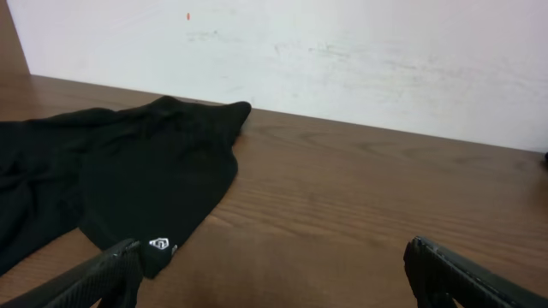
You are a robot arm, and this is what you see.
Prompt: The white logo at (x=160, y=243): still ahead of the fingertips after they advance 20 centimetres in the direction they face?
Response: Nope.

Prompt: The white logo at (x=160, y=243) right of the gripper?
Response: Nope.

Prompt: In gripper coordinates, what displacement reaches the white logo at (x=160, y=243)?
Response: 11.4 centimetres to the left, 12.8 centimetres down and 13.7 centimetres forward.

